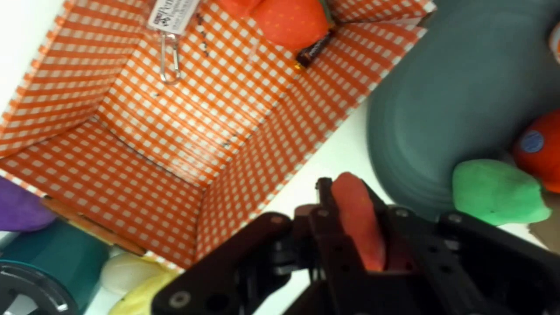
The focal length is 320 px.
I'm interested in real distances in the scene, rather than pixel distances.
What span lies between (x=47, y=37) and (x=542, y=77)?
0.41m

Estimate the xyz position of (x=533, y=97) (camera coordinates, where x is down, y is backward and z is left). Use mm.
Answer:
(-62, -322, -252)

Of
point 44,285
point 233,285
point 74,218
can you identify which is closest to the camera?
point 233,285

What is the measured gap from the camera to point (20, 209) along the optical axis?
0.28m

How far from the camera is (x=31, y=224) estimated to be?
298 millimetres

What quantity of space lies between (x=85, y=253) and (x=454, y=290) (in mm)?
349

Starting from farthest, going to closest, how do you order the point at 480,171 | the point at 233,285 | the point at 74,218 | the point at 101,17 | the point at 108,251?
the point at 108,251
the point at 480,171
the point at 74,218
the point at 101,17
the point at 233,285

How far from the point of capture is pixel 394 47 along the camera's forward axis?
0.21 meters

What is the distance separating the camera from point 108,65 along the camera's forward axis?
0.27 meters

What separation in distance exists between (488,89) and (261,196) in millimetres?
250

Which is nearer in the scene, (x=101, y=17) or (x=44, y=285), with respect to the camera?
(x=101, y=17)

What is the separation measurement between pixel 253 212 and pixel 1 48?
0.869 feet

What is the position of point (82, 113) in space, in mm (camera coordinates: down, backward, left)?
(-41, -285, 177)

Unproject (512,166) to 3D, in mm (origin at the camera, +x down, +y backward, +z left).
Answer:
(7, -312, -225)

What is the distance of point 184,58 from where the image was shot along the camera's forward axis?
0.29 meters

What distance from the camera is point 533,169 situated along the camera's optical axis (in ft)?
0.99

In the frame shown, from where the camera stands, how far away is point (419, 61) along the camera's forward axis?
300 millimetres

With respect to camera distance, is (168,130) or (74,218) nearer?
(74,218)

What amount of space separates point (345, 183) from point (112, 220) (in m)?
0.20

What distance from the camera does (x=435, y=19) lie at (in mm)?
278

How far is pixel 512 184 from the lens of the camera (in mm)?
293

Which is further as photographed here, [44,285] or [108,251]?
[108,251]

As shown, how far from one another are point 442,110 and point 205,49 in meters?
0.24
